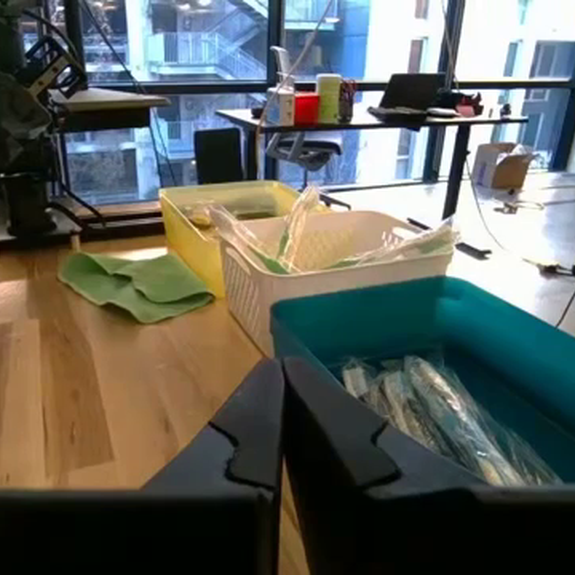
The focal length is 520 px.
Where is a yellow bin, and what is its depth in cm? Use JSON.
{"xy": [190, 240], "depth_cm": 61.3}
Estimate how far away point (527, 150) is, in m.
4.390
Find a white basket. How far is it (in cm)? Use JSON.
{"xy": [344, 233], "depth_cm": 57.5}
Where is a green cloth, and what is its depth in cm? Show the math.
Position in the image: (155, 288)
Edges: (72, 287), (206, 289)
Apparent size = sqrt((206 - 72)^2 + (289 - 287)^2) = 134 px
Actual size ≈ 15.3 cm
Depth = focal length * actual size / apparent size = 520 * 15.3 / 134 = 59.4 cm
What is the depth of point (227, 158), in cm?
365.6
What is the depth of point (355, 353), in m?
0.444
